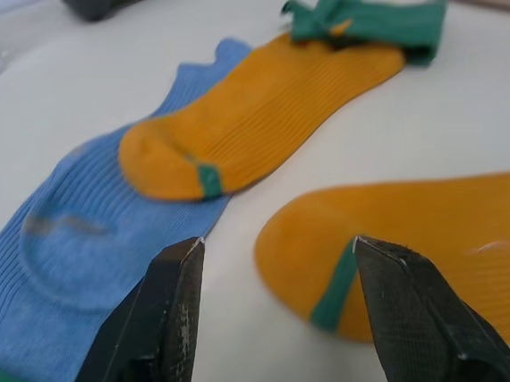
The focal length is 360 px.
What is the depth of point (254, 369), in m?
0.113
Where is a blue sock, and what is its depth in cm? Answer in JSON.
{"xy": [80, 241], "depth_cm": 14.5}
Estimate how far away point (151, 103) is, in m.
0.236
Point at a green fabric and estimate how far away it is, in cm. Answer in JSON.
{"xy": [411, 27], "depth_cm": 22.8}
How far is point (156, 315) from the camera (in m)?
0.063
